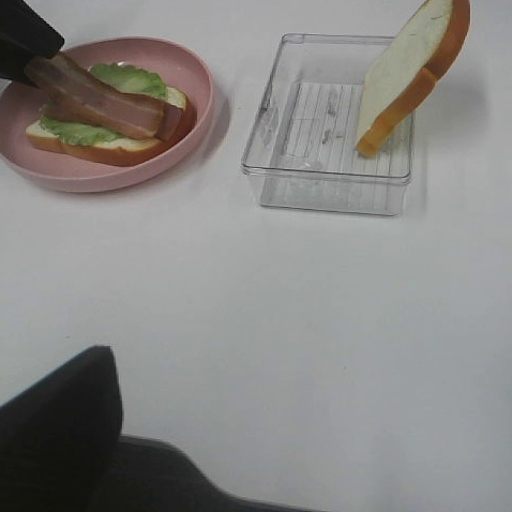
### In photo terms, if a rope tied to the plate @ [58, 171] is pulled leftwards, does the plate @ [58, 171] move away from the centre or toward the centre?
1) away from the centre
2) toward the centre
1)

### If the gripper slid straight sideways into the bacon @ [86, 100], which side of the bacon, as the camera sees it, would take the hit, left or right?
1) left
2) right
2)

### If the bacon were pushed a little toward the left edge of the frame, would it get farther from the centre?
1) no
2) yes
2)

